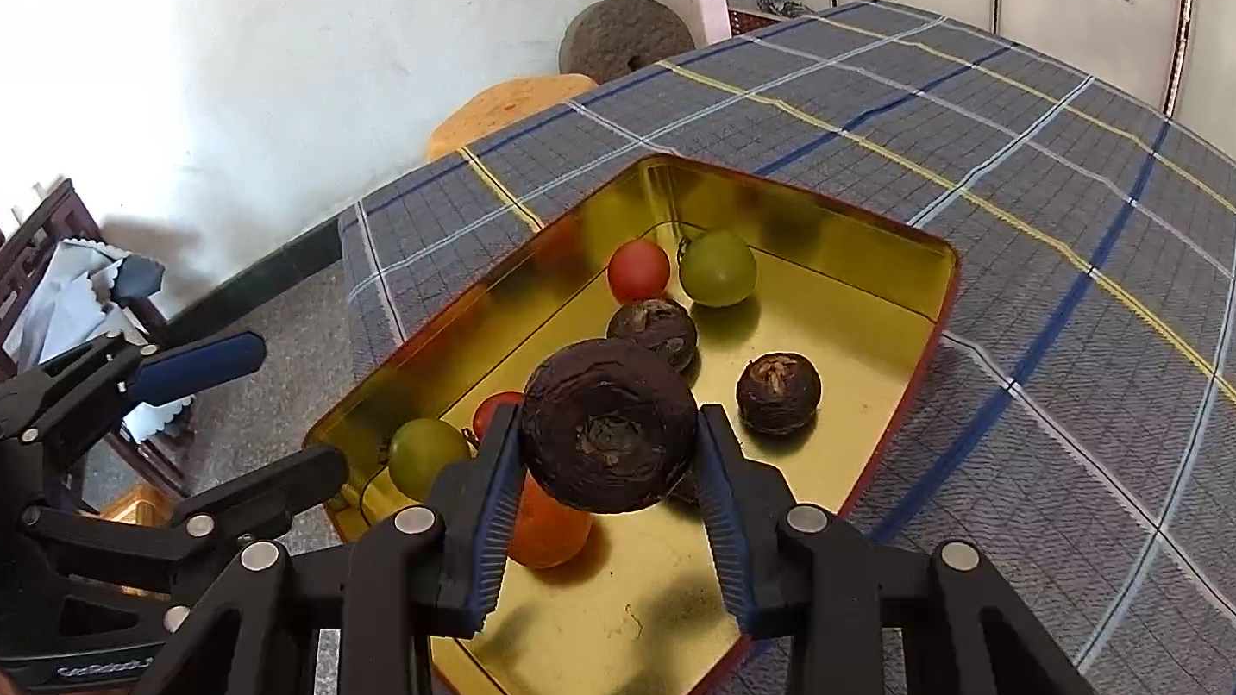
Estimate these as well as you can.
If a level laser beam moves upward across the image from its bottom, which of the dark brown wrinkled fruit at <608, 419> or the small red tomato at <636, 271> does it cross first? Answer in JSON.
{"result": "the dark brown wrinkled fruit"}
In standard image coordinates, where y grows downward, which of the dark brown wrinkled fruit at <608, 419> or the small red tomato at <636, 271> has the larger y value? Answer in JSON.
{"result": "the dark brown wrinkled fruit"}
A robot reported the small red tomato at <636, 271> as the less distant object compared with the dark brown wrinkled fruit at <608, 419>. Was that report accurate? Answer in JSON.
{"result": "no"}
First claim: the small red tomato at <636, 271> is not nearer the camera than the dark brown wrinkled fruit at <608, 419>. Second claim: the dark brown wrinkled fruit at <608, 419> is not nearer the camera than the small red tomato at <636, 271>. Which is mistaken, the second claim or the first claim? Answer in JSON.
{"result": "the second claim"}
